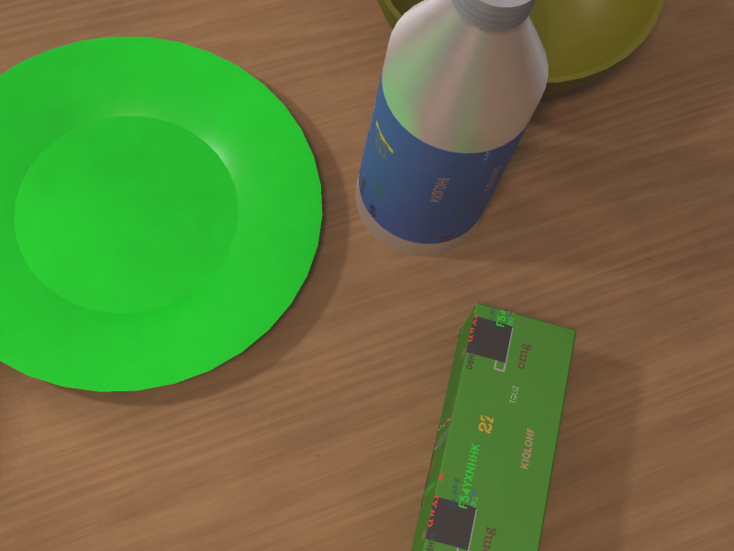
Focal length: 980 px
Input: How far do you reckon the surface at <107, 62> is from the plate seen at <146, 213>?
A. 37 cm
B. 78 cm
C. 8 cm
D. 17 cm
Output: C. 8 cm
Input: What is the depth value of the surface at <107, 62>?
A. 17 cm
B. 29 cm
C. 49 cm
D. 82 cm
Output: C. 49 cm
Input: Range to the surface at <603, 431>?
A. 46 cm
B. 21 cm
Output: A. 46 cm
Input: What distance separates the plate seen at <146, 213> from the camera?
A. 68 cm
B. 142 cm
C. 47 cm
D. 98 cm
Output: C. 47 cm
